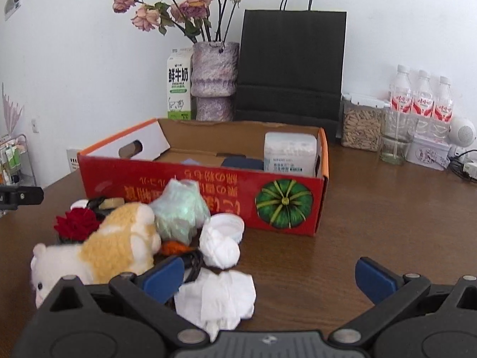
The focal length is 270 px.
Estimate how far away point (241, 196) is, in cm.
27.3
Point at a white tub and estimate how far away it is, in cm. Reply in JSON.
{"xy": [429, 153], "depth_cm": 52.8}
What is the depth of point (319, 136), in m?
0.43
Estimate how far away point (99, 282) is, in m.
0.15
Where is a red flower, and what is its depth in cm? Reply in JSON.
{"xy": [74, 222], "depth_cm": 21.5}
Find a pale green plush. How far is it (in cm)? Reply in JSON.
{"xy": [179, 211], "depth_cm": 22.8}
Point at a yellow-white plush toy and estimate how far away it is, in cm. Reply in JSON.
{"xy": [110, 248], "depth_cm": 16.0}
